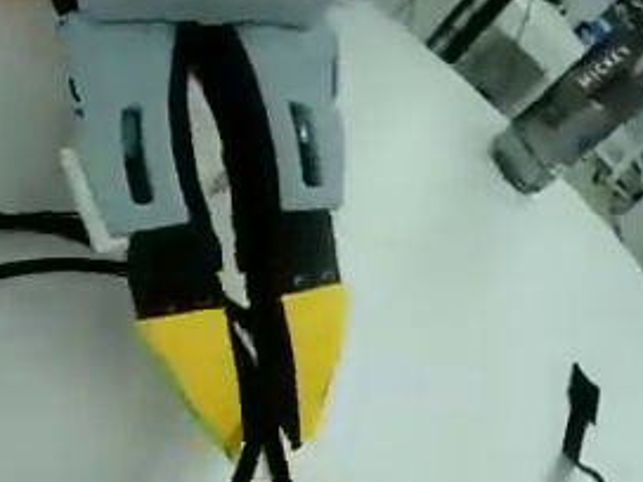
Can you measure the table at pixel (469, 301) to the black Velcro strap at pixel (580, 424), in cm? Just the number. 12.5
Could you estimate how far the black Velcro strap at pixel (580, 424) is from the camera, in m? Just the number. 0.297
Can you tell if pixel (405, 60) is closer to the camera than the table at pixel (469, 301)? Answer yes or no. No
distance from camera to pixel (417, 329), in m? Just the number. 0.256
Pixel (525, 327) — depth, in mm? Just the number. 324
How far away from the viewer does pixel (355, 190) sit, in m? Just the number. 0.296
